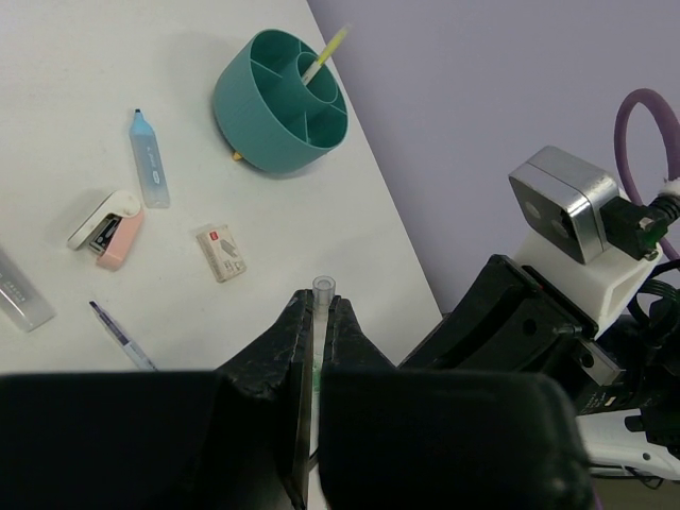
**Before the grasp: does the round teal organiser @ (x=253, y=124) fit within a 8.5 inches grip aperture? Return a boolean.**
true

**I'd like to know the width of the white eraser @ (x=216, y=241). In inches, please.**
about 1.2 inches

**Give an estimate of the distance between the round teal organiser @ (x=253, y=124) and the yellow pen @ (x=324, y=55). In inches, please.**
about 4.5 inches

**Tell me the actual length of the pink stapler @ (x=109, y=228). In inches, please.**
about 2.3 inches

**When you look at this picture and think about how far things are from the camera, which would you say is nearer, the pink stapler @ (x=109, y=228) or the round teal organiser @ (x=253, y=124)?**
the pink stapler

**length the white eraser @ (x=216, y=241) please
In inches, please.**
about 2.2 inches

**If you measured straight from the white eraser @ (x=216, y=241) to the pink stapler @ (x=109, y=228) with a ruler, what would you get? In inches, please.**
about 4.1 inches

